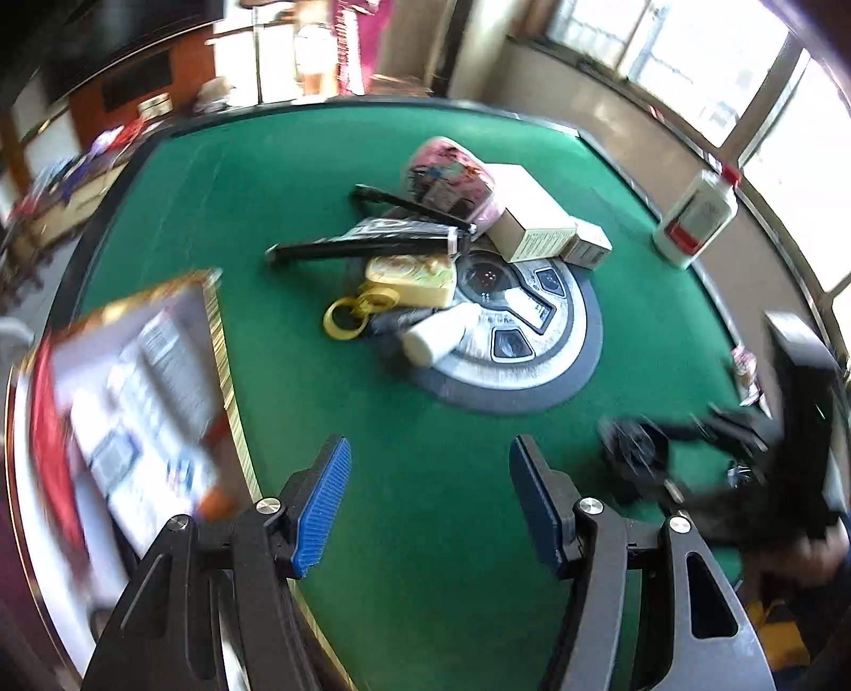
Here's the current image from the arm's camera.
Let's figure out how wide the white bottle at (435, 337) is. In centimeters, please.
approx. 2.5 centimeters

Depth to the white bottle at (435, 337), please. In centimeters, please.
approx. 20.1 centimeters

